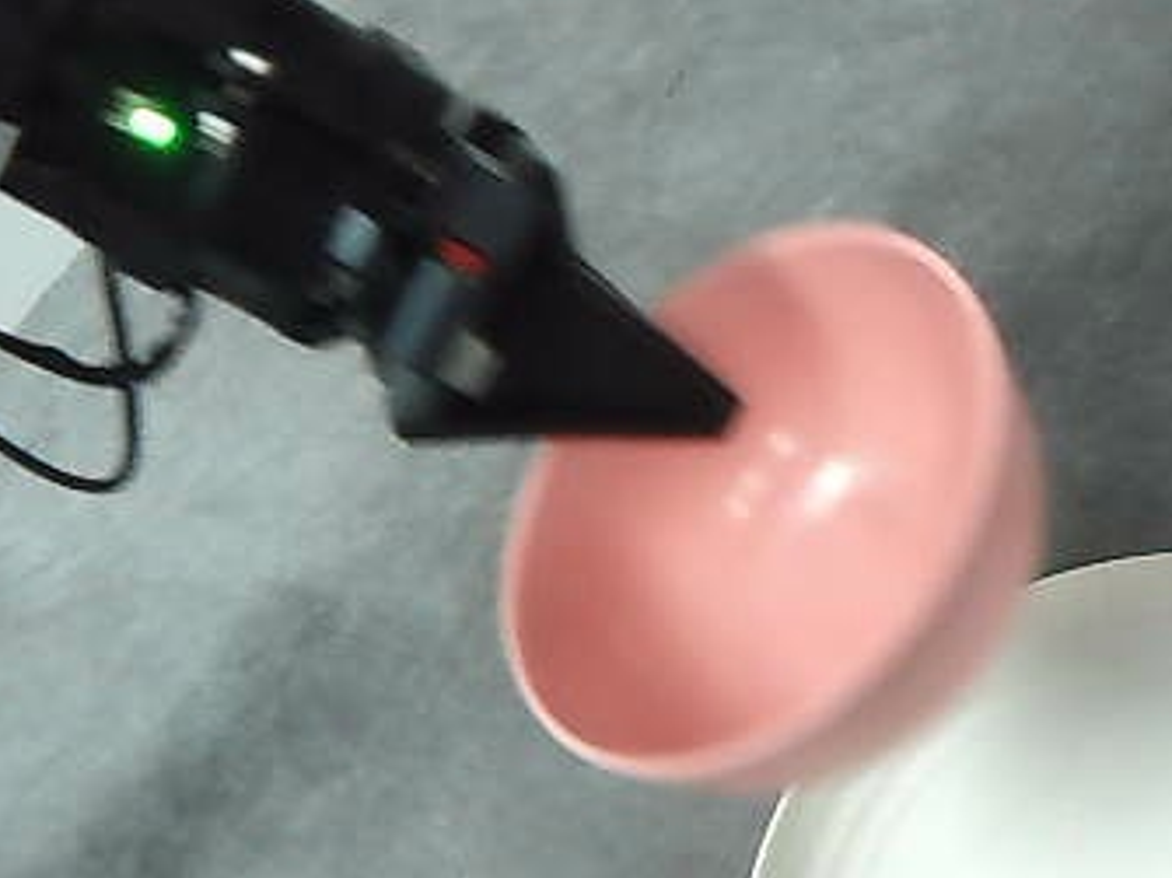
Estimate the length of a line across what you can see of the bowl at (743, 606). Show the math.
Actual span ≈ 13.0 cm
Opposite edges: (590, 761), (978, 297)
Span in the image = √((978 − 590)² + (761 − 297)²) = 605 px
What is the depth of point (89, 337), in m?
0.808
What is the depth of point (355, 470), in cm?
64.2
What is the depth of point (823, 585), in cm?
38.9
